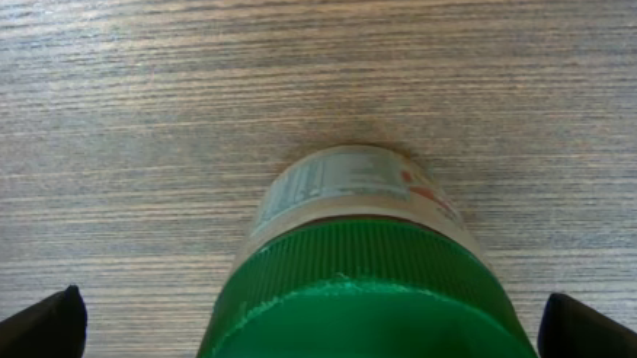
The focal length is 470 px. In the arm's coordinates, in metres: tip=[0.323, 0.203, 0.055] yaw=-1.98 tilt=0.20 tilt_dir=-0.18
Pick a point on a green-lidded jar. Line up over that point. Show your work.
Green-lidded jar: at (364, 319)
Going straight down, the gripper lands at: (311, 316)
Error right in the image: about 0.009 m
Error up in the image: about 0.013 m
Image right, in the arm's axes = (cos(yaw), sin(yaw)) = (cos(-1.98), sin(-1.98)) = (-0.398, -0.917)
Image up, in the arm's axes = (-sin(yaw), cos(yaw)) = (0.917, -0.398)
Move = error right * image right + error up * image up = 0.009 * (-0.398, -0.917) + 0.013 * (0.917, -0.398) = (0.008, -0.013) m
Goal = tip + move = (0.323, 0.203) + (0.008, -0.013) = (0.331, 0.190) m
Distance to move = sqrt(0.008^2 + (-0.013)^2) = 0.015 m
Lined up before moving (within 0.02 m)? 0.015 < 0.02, so yes
